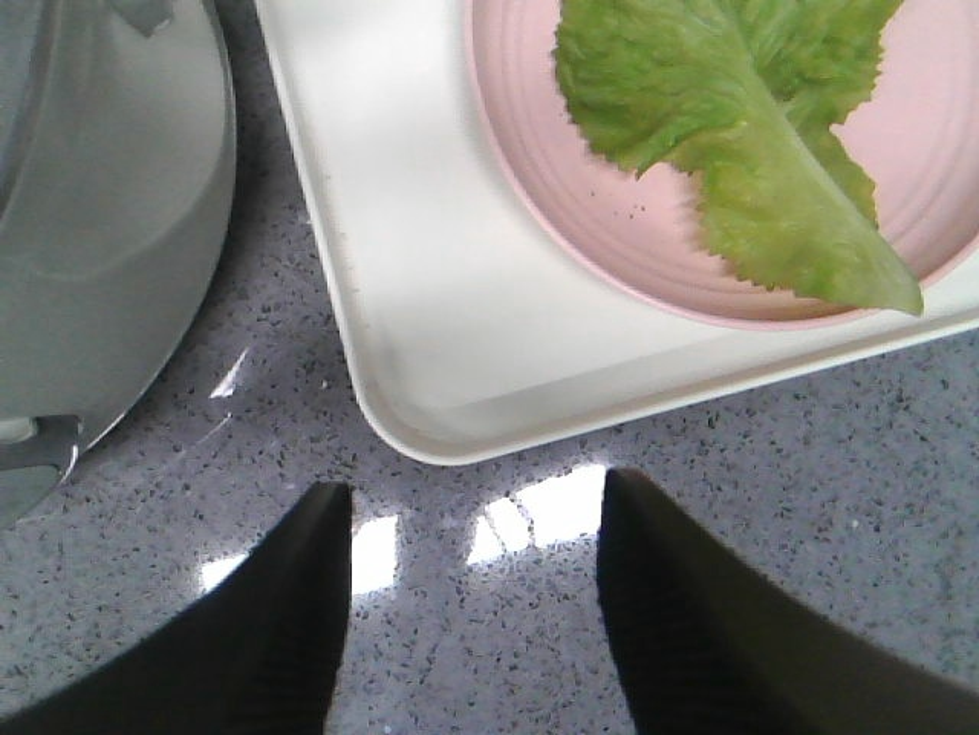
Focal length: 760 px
Query: Shift the hand to face the pink plate located at (630, 228): how much over and up or down, in millimetres?
Result: Right: 59 mm, up: 8 mm.
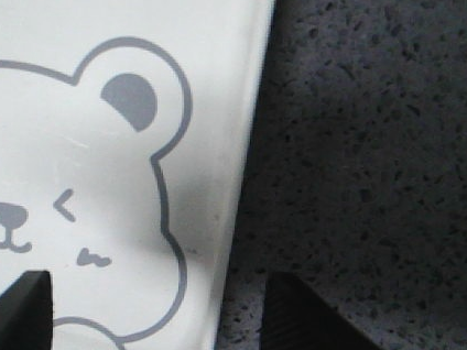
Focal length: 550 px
Query: Shift the hand to face the tray located at (34, 96): how much over and up or down, in millimetres?
Result: Left: 37 mm, up: 35 mm.
